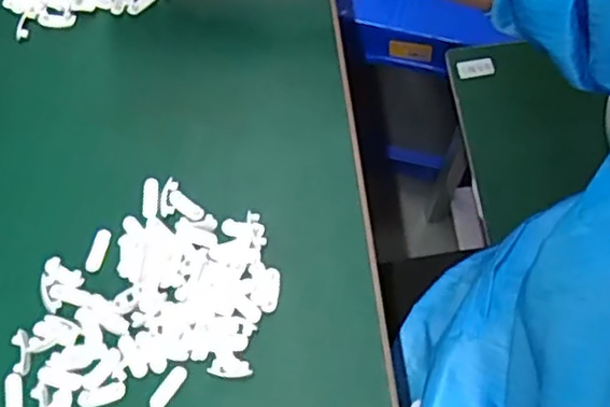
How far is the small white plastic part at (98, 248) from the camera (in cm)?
46.0
